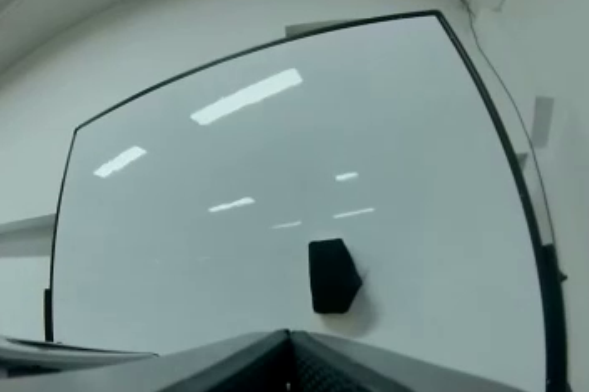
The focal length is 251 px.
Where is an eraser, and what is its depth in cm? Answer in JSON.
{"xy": [332, 277], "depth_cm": 35.2}
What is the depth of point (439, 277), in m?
0.35
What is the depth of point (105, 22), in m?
1.26
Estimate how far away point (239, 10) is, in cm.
108.0
